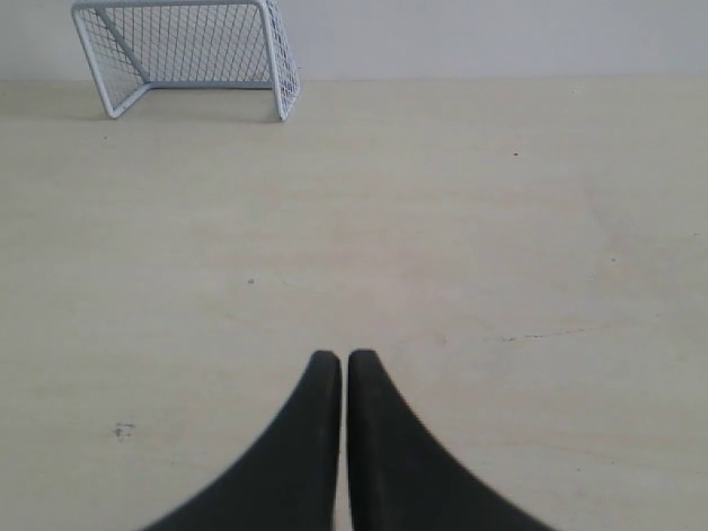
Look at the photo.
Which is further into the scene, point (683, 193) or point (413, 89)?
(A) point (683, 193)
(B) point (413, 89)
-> (B)
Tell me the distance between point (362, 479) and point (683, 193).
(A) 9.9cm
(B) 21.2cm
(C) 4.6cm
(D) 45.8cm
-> (D)
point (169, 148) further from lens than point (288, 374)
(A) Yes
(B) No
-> (A)
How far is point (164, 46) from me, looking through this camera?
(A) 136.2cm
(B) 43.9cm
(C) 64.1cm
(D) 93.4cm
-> (C)
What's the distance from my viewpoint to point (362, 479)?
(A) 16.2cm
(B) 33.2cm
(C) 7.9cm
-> (C)
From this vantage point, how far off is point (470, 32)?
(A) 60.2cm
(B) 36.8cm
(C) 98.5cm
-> (A)
